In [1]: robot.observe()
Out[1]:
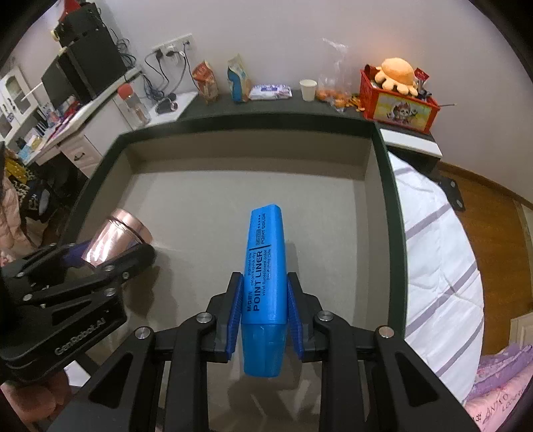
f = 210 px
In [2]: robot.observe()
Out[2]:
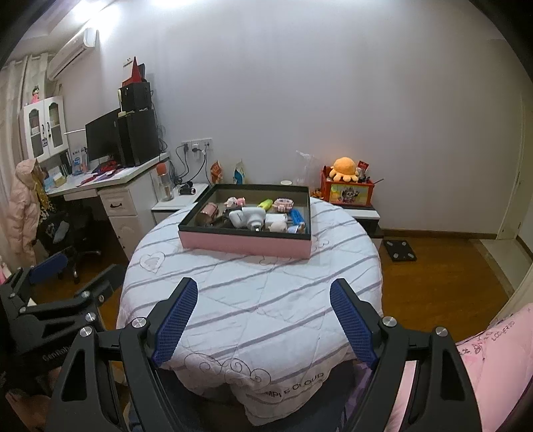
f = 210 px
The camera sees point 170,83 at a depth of 110 cm.
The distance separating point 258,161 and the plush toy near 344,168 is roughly 59 cm.
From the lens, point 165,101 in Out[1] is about 83 cm away.
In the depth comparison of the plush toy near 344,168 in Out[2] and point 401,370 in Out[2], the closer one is point 401,370 in Out[2].
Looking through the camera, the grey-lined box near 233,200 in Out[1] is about 18 cm away.
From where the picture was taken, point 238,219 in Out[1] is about 17 cm away.
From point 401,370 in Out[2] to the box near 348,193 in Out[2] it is 127 cm.
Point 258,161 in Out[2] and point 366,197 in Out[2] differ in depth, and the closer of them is point 366,197 in Out[2].
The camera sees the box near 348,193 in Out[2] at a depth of 119 cm.
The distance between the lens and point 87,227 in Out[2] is 132 cm.
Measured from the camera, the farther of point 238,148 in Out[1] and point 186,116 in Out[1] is point 186,116 in Out[1].
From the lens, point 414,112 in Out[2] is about 101 cm away.
